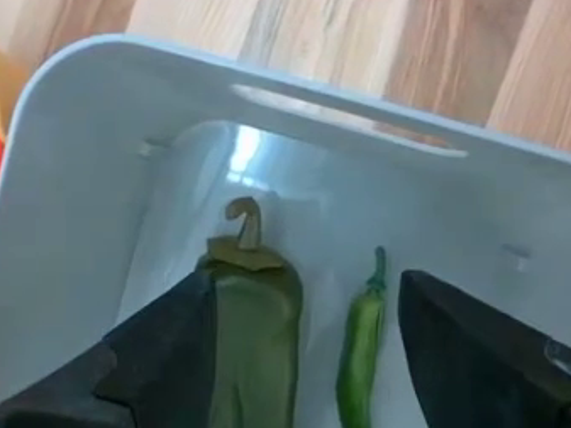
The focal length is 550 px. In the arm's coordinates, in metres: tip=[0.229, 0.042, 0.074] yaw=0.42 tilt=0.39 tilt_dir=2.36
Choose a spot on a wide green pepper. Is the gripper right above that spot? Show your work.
Wide green pepper: pixel (249, 351)
Spot straight below the gripper: (323, 261)
Error right in the image ~ -0.022 m
Error up in the image ~ -0.024 m
Image right, in the arm's axes = (cos(yaw), sin(yaw)) = (cos(0.42), sin(0.42)) = (0.913, 0.408)
Image up, in the arm's axes = (-sin(yaw), cos(yaw)) = (-0.408, 0.913)
Move = error right * image right + error up * image up = -0.022 * (0.913, 0.408) + (-0.024) * (-0.408, 0.913) = (-0.010, -0.031) m
Goal = tip + move = (0.229, 0.042) + (-0.010, -0.031) = (0.219, 0.011) m
Length of the move = sqrt((-0.010)**2 + (-0.031)**2) = 0.033 m
Lined up (within 0.02 m)? 0.033 >= 0.02, so no
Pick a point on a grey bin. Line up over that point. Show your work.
Grey bin: pixel (524, 234)
Spot straight below the gripper: (323, 261)
Error right in the image ~ 0.059 m
Error up in the image ~ 0.011 m
Image right, in the arm's axes = (cos(yaw), sin(yaw)) = (cos(0.42), sin(0.42)) = (0.913, 0.408)
Image up, in the arm's axes = (-sin(yaw), cos(yaw)) = (-0.408, 0.913)
Move = error right * image right + error up * image up = 0.059 * (0.913, 0.408) + 0.011 * (-0.408, 0.913) = (0.049, 0.034) m
Goal = tip + move = (0.229, 0.042) + (0.049, 0.034) = (0.278, 0.076) m
Length of the move = sqrt(0.049**2 + 0.034**2) = 0.060 m
Already lined up (within 0.02 m)? 0.060 >= 0.02, so no
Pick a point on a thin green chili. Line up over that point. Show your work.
Thin green chili: pixel (363, 359)
Spot straight below the gripper: (323, 261)
Error right in the image ~ 0.013 m
Error up in the image ~ -0.031 m
Image right, in the arm's axes = (cos(yaw), sin(yaw)) = (cos(0.42), sin(0.42)) = (0.913, 0.408)
Image up, in the arm's axes = (-sin(yaw), cos(yaw)) = (-0.408, 0.913)
Move = error right * image right + error up * image up = 0.013 * (0.913, 0.408) + (-0.031) * (-0.408, 0.913) = (0.025, -0.023) m
Goal = tip + move = (0.229, 0.042) + (0.025, -0.023) = (0.254, 0.019) m
Length of the move = sqrt(0.025**2 + (-0.023)**2) = 0.034 m
Already lined up (within 0.02 m)? 0.034 >= 0.02, so no
